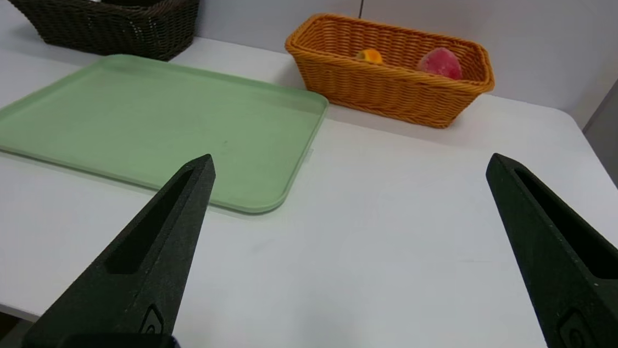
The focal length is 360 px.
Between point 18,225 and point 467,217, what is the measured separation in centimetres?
44.8

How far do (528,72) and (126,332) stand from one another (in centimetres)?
71.2

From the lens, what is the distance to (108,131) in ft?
1.484

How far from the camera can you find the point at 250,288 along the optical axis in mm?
300

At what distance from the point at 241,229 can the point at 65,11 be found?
0.477 m

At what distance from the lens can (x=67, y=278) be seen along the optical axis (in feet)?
0.971

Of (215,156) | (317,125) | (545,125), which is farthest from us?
(545,125)

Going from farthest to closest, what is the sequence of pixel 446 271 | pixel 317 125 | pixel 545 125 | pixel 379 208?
pixel 545 125, pixel 317 125, pixel 379 208, pixel 446 271

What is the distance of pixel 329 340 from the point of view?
270 millimetres

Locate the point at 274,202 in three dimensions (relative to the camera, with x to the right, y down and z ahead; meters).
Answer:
(-0.035, 0.030, 0.370)

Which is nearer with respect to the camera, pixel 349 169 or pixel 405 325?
pixel 405 325

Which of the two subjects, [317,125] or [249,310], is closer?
[249,310]

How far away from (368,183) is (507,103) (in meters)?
0.376

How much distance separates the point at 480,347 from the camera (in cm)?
27.4

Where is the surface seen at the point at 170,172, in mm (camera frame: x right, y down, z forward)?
(-155, -1, 403)

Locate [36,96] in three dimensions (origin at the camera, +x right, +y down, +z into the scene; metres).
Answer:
(-0.366, -0.104, 0.487)

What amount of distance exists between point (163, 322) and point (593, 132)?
0.836 meters

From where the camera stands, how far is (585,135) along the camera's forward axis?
682 millimetres

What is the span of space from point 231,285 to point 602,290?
10.80 inches

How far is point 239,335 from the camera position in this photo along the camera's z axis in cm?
26.9

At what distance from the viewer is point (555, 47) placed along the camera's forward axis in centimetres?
57.3

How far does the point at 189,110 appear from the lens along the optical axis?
19.90 inches

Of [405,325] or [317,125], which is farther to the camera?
[317,125]
